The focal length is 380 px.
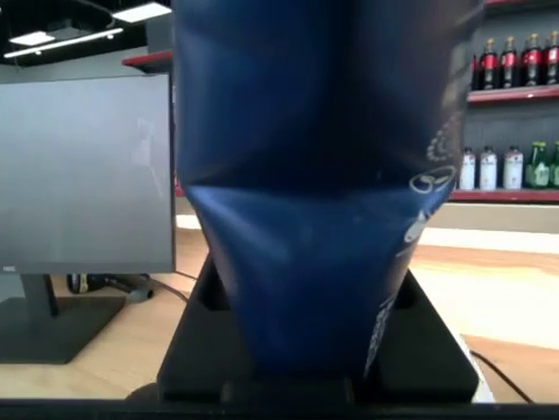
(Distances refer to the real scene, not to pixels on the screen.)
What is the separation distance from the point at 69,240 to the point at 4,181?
0.436 feet

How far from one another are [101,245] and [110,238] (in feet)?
0.05

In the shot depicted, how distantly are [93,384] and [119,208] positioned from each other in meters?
0.22

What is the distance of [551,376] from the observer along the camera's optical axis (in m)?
0.43

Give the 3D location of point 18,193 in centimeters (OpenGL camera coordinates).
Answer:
(-36.2, 2.3, -51.4)

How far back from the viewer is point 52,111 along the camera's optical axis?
50.5 cm

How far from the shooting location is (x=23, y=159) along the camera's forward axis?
0.51m

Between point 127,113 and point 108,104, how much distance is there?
3.1cm

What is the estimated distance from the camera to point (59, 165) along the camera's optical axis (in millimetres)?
501

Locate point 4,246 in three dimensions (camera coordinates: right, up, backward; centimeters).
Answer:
(-38.8, -5.2, -52.2)

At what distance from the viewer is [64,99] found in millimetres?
503

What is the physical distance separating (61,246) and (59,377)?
165 mm

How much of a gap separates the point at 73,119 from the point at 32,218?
0.15m

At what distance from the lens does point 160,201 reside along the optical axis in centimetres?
47.4

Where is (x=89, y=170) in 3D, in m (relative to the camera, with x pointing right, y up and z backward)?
(-0.251, 0.051, -0.494)

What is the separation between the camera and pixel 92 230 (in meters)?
0.49

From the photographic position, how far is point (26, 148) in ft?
1.67

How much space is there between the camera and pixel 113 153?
0.49 meters
